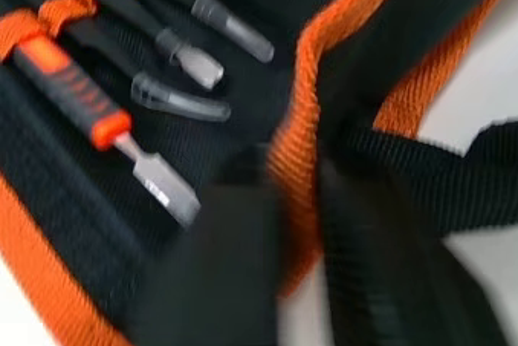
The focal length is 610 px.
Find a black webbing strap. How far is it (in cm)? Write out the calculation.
Location: (512, 170)
Edge pixels: (493, 124), (500, 225)
Apparent span = sqrt((500 - 493)**2 + (225 - 124)**2) = 101 px
True span ~ 1.7 cm
Distance = focal length * true span / apparent span = 610 * 1.7 / 101 = 10.3 cm
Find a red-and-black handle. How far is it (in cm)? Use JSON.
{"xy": [78, 95], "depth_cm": 14.7}
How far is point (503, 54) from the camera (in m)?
0.119
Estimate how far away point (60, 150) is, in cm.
13.9
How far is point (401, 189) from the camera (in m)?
0.077
